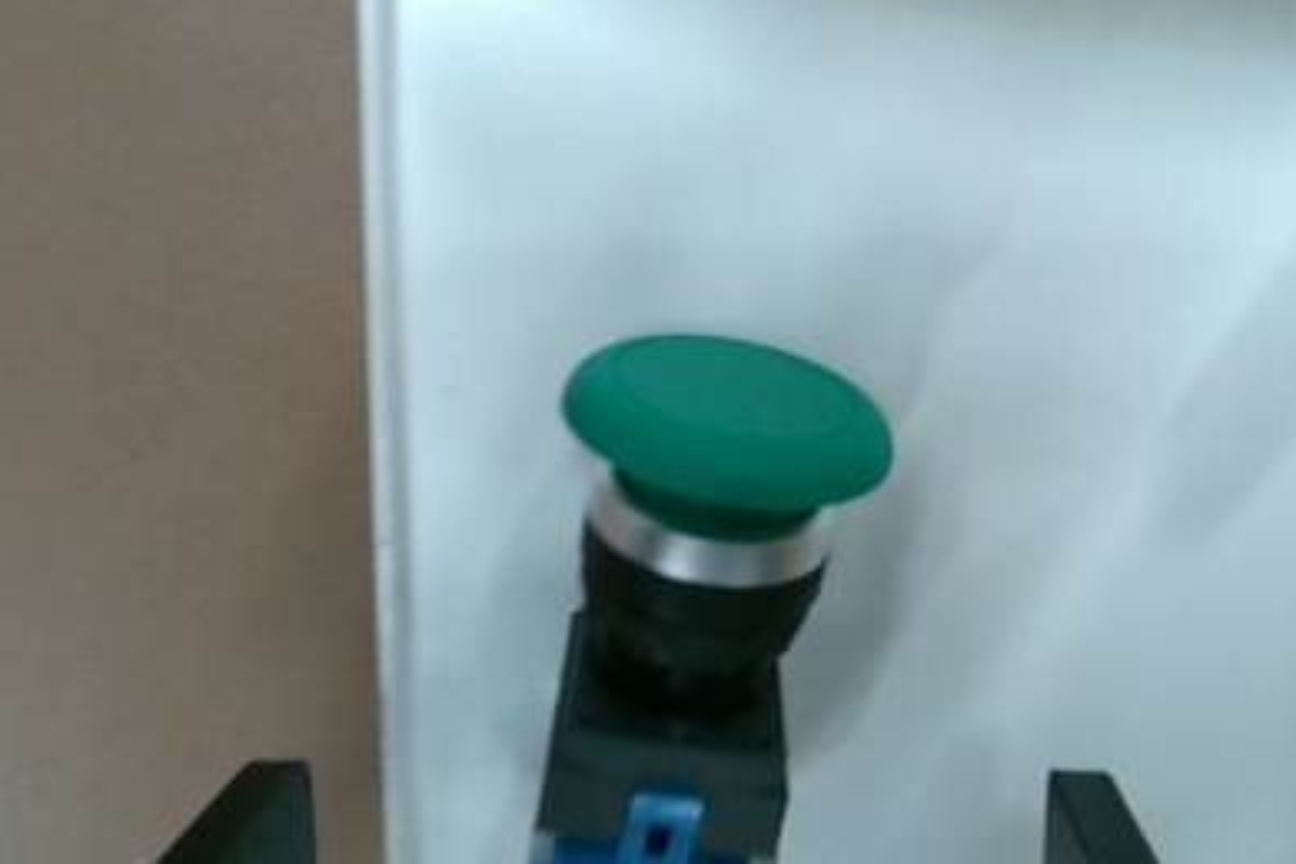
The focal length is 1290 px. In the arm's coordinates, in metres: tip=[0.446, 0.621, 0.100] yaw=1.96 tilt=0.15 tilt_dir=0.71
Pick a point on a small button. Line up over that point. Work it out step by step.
Small button: pixel (696, 669)
Going straight down, the gripper lands at: (691, 805)
Offset right in the picture ≈ 0.002 m
Offset up in the picture ≈ 0.025 m
Picture right, in the arm's axes = (cos(yaw), sin(yaw)) = (cos(1.96), sin(1.96)) = (-0.379, 0.925)
Picture up, in the arm's axes = (-sin(yaw), cos(yaw)) = (-0.925, -0.379)
Move = offset right × picture right + offset up × picture up = 0.002 × (-0.379, 0.925) + 0.025 × (-0.925, -0.379) = (-0.024, -0.008) m
New position = tip + move = (0.446, 0.621) + (-0.024, -0.008) = (0.422, 0.613) m
Distance to move = √((-0.024)² + (-0.008)²) = 0.025 m
Lined up already (within 0.02 m)? 0.025 ≥ 0.02, so no
